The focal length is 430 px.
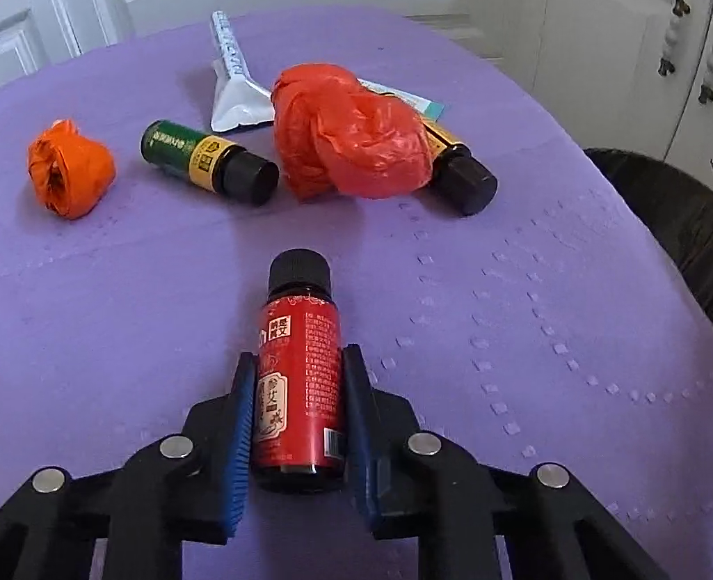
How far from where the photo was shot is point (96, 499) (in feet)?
0.21

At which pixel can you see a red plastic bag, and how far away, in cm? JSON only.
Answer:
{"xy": [348, 133], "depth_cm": 11.7}

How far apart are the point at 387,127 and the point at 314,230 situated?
0.05 m

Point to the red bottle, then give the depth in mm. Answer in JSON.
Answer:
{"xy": [298, 377], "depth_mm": 102}

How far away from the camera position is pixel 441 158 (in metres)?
0.16

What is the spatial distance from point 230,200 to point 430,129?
0.292 ft

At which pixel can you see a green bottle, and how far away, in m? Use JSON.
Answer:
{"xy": [206, 157], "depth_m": 0.161}

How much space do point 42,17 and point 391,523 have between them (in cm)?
71.8

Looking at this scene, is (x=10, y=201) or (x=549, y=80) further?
(x=549, y=80)

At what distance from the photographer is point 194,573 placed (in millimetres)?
87

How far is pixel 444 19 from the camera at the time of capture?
0.64 meters

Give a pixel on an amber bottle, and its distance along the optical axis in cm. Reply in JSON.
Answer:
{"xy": [463, 168], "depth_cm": 15.7}

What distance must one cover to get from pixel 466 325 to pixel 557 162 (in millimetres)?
108

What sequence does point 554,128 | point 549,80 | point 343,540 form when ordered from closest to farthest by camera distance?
1. point 343,540
2. point 554,128
3. point 549,80

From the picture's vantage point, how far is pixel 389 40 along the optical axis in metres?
0.28

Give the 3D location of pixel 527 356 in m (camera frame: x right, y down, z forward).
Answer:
(0.054, 0.021, 0.126)

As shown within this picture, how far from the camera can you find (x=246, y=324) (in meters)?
0.13

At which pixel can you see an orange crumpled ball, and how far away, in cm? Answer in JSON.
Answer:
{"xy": [70, 168], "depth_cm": 14.7}

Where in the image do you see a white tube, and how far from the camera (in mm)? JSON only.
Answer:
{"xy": [235, 84], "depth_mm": 201}

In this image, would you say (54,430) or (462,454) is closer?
(462,454)

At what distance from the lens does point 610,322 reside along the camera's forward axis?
0.13m

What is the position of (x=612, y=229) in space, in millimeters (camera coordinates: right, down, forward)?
(111, -23, 158)

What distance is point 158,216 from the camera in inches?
6.54
